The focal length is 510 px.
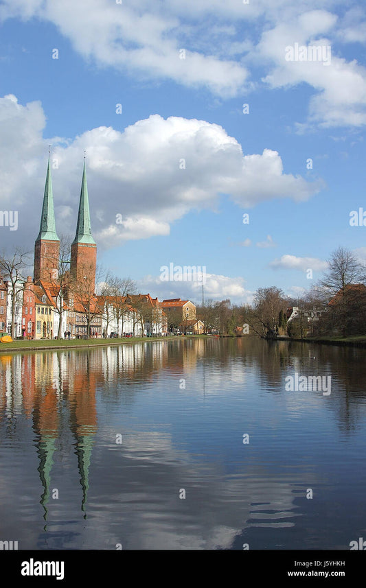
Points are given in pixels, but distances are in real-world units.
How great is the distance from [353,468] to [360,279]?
7277 cm

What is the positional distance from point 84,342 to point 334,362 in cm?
3794

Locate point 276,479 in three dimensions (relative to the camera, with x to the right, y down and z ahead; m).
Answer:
(1.50, 3.00, 8.26)

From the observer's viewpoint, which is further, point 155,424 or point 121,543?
point 155,424

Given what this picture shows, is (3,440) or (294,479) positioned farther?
(3,440)

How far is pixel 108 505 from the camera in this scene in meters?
7.11

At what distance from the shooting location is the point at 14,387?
20031 millimetres

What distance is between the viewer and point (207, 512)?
270 inches

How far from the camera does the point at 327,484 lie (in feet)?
26.4

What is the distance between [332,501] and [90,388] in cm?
1367

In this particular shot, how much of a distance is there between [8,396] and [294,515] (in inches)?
512

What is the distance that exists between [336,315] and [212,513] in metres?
73.1

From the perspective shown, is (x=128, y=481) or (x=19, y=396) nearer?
(x=128, y=481)

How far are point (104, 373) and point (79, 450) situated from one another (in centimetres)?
1648

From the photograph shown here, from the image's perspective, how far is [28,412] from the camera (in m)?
14.3

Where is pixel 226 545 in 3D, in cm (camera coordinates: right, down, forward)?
(51, 292, 595)

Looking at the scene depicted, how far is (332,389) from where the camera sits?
19.7 metres

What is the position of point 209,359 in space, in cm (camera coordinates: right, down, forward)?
(205, 512, 4019)

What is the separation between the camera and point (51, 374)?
2598cm

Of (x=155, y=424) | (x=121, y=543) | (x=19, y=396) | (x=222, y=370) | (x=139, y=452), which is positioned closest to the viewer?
(x=121, y=543)

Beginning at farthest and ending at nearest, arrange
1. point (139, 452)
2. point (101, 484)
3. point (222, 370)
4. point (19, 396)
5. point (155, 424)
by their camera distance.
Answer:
point (222, 370) > point (19, 396) > point (155, 424) > point (139, 452) > point (101, 484)

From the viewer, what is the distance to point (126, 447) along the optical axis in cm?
1034

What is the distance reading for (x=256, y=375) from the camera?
25.6m
